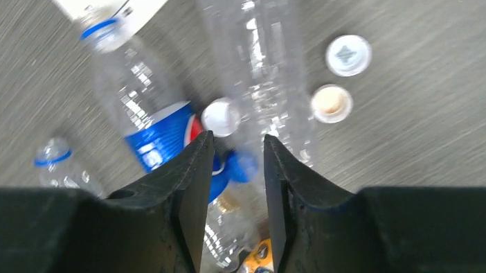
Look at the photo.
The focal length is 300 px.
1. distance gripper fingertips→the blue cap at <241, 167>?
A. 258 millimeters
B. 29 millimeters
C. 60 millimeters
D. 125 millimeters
D
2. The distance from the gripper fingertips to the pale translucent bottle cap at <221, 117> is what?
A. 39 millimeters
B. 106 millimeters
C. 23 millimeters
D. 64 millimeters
B
